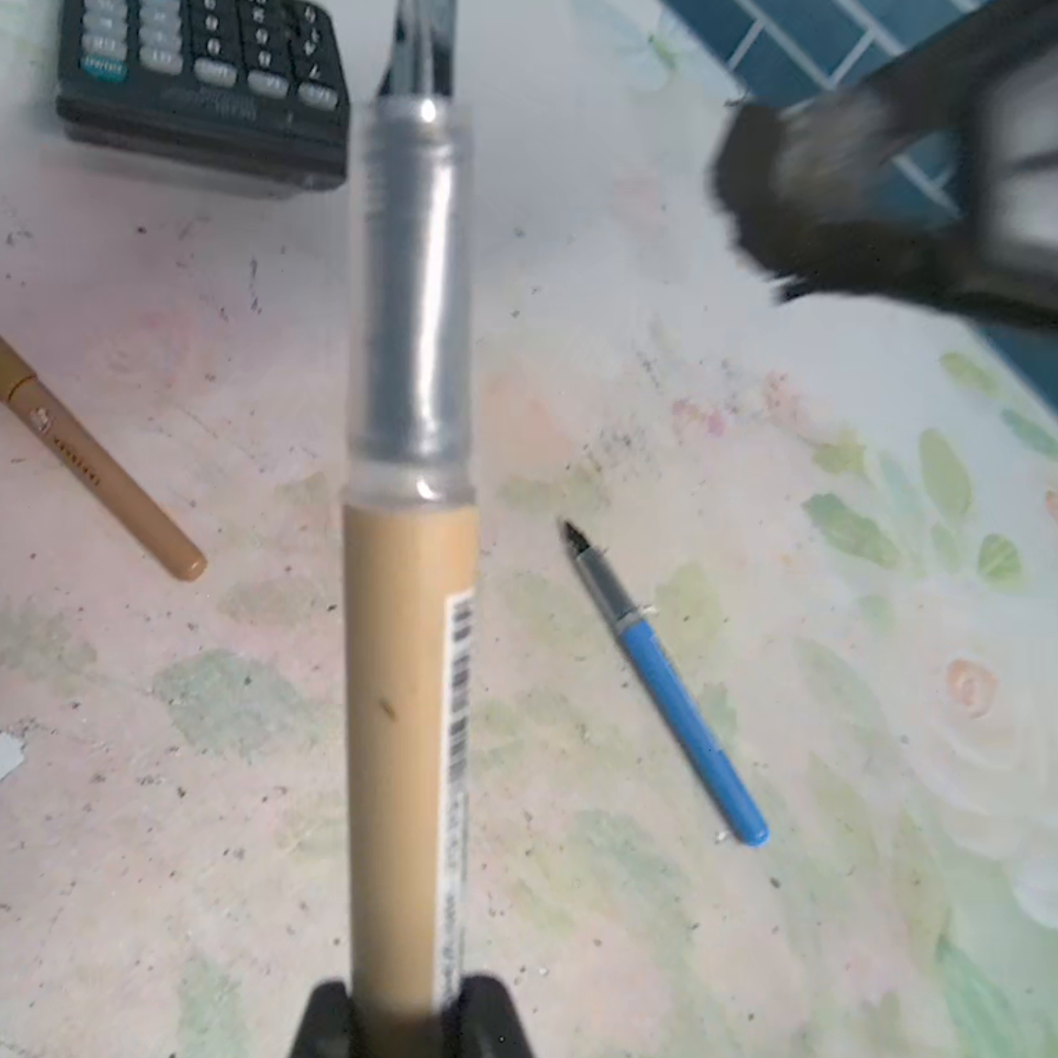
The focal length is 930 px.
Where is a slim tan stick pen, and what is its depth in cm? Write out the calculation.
Position in the image: (432, 667)
Endpoints: (345, 562), (475, 562)
Size in pixels = 475 - 345 = 130 px
Actual size ≈ 1.0 cm
Depth = focal length · actual size / size in pixels = 930 · 1.0 / 130 = 7.2 cm
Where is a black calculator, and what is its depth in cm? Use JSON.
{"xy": [202, 73], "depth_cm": 37.7}
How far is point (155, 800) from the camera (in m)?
0.266
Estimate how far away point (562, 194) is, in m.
0.465
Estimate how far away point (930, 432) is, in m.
0.481
